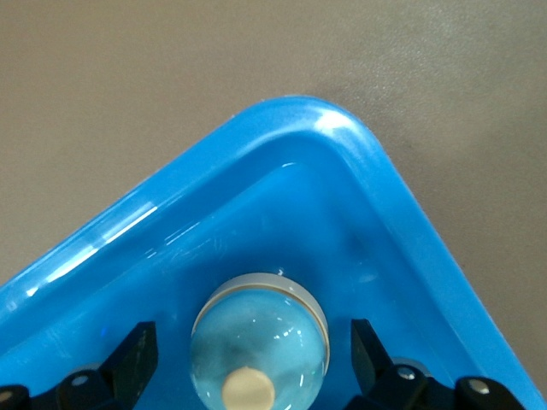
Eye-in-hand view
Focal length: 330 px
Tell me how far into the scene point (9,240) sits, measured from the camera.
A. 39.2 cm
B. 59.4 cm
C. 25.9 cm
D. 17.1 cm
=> D
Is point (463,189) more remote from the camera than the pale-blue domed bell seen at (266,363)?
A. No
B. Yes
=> B
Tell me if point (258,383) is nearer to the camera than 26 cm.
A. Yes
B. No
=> A
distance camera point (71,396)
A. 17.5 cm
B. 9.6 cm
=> B
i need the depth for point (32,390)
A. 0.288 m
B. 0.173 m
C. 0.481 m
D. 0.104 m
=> B
